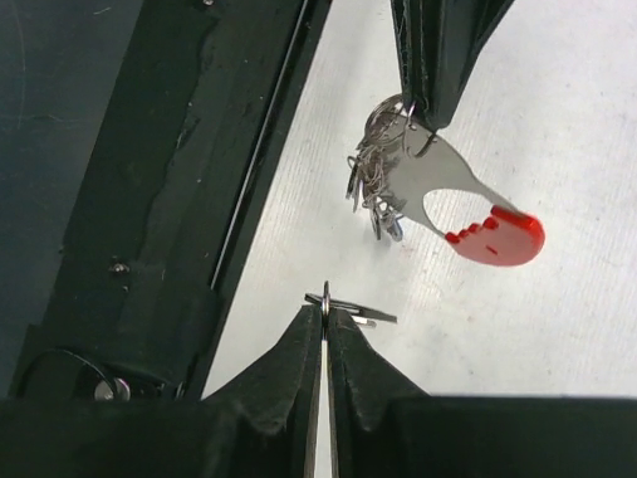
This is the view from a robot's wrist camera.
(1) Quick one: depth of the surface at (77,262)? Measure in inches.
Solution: 16.9 in
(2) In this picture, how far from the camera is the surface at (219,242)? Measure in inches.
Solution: 16.7 in
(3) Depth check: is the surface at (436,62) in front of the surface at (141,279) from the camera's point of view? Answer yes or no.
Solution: yes
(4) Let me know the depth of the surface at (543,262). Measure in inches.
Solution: 15.9 in
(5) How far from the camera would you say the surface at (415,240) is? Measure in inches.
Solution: 16.2 in
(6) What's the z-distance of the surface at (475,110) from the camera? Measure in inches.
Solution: 16.5 in
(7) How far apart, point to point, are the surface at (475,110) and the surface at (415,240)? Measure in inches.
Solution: 4.8 in
